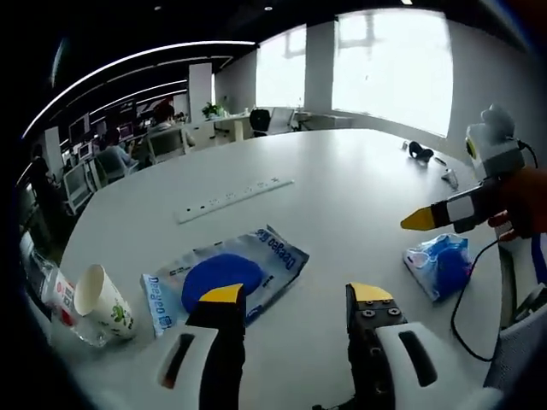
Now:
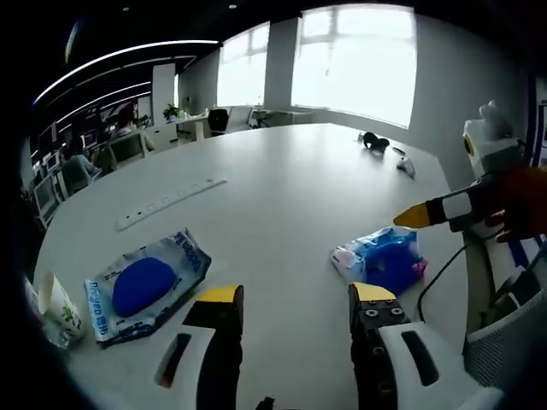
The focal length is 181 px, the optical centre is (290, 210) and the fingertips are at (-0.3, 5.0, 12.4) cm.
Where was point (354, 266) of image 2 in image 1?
[425, 266]
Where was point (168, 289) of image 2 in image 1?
[256, 287]
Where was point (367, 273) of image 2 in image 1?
[437, 273]
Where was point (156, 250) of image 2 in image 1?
[236, 247]
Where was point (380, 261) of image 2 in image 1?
[441, 264]
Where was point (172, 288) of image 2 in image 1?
[261, 285]
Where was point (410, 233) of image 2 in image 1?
[463, 240]
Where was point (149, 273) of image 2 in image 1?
[229, 270]
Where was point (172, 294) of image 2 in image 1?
[263, 291]
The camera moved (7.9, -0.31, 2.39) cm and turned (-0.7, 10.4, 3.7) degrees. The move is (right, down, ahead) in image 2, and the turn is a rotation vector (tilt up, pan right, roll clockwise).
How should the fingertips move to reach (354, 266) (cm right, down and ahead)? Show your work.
Match in image 1: (425, 266)
Lens distortion: too large to triangulate
Estimated depth ≈ 19.8 cm
Right of the camera ≈ 7.6 cm
Down from the camera ≈ 6.6 cm
From the fingertips = (right, down, depth) - fingertips = (7.6, 6.6, 19.8) - (-0.3, 5.0, 12.4) = (7.9, 1.6, 7.4) cm
Between the fingers? no
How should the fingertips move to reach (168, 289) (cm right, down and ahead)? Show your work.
Match in image 1: (256, 287)
Lens distortion: too large to triangulate
Estimated depth ≈ 16.8 cm
Right of the camera ≈ -14.8 cm
Down from the camera ≈ 9.7 cm
From the fingertips = (right, down, depth) - fingertips = (-14.8, 9.7, 16.8) - (-0.3, 5.0, 12.4) = (-14.5, 4.7, 4.4) cm
Between the fingers? no
